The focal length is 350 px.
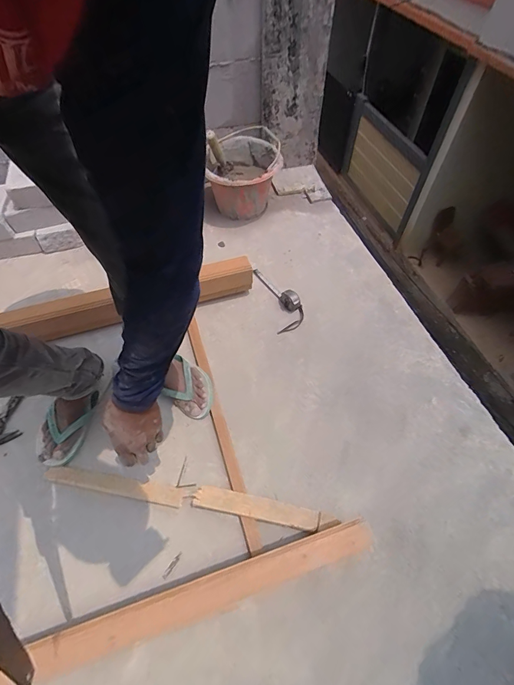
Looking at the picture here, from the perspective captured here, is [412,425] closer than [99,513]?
No

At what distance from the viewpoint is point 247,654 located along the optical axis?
621 mm

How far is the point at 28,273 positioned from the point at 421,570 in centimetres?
138.7

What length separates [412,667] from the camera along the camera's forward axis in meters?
0.614

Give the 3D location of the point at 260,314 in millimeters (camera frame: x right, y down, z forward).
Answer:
(10, -85, 1056)

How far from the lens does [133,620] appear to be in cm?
56.5

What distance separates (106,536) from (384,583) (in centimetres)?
57.7

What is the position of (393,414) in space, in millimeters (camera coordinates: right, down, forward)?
(345, 183, 878)

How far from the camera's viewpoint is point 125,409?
0.515m

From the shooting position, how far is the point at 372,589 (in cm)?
67.8

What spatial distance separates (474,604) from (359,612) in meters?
0.221

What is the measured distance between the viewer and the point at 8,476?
793 mm

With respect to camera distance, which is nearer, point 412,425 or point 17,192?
point 412,425

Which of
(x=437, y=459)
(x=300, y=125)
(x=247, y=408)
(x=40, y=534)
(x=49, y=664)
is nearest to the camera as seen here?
(x=49, y=664)

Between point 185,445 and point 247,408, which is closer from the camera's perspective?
point 185,445

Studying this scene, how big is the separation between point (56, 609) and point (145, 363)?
58.2cm

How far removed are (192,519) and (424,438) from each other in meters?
0.570

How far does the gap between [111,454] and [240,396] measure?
0.349m

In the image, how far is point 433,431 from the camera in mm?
846

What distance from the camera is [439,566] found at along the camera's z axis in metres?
0.698

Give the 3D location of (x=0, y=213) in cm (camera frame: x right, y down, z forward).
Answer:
(-79.2, -40.0, 107.4)

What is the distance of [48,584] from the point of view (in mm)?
681

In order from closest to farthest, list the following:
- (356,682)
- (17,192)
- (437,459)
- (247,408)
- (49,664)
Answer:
(49,664) → (356,682) → (437,459) → (247,408) → (17,192)
